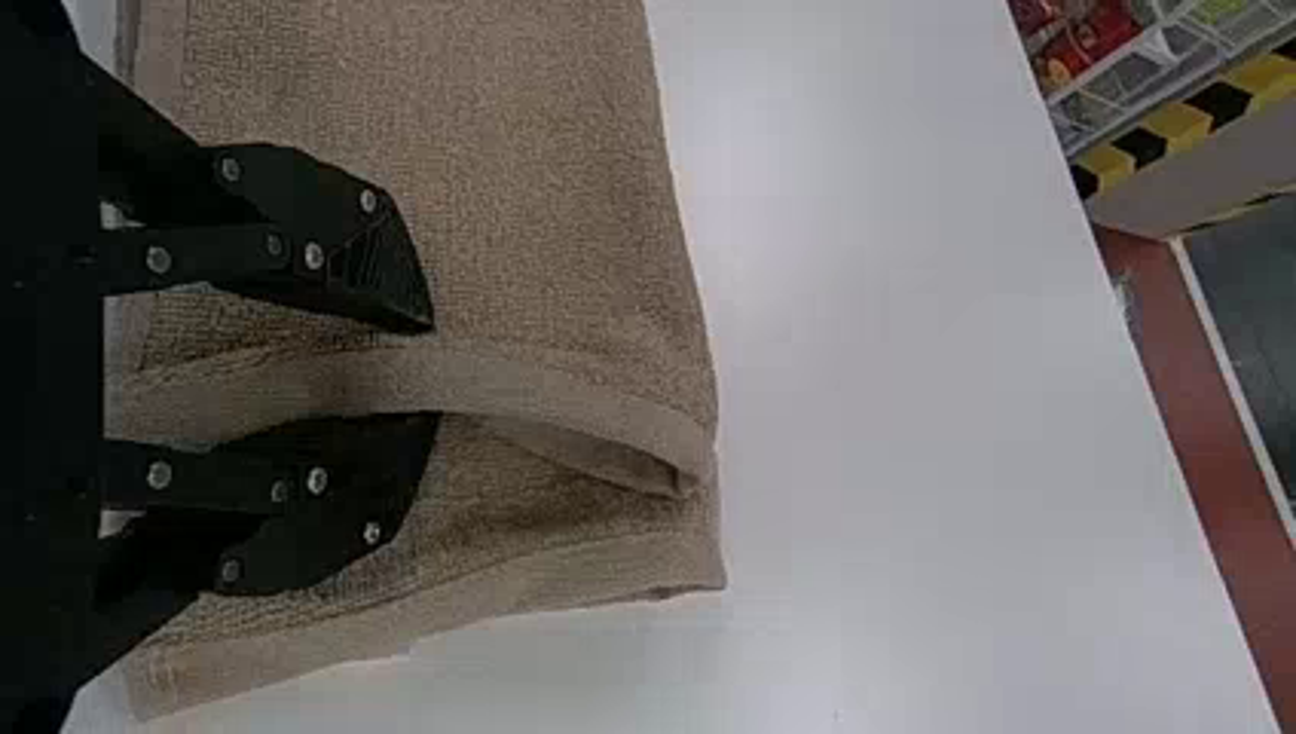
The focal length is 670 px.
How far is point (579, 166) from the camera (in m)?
0.25
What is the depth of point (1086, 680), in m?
0.30
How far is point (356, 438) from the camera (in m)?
0.17
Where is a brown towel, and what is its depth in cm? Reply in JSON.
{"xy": [478, 99], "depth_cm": 23.9}
